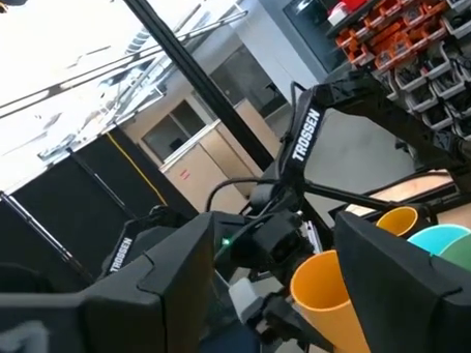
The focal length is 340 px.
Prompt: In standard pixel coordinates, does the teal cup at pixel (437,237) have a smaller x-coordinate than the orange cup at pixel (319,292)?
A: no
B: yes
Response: A

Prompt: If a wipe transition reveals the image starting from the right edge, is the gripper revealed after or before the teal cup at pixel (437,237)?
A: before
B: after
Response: B

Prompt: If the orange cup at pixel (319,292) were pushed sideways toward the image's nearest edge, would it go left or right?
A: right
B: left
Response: A

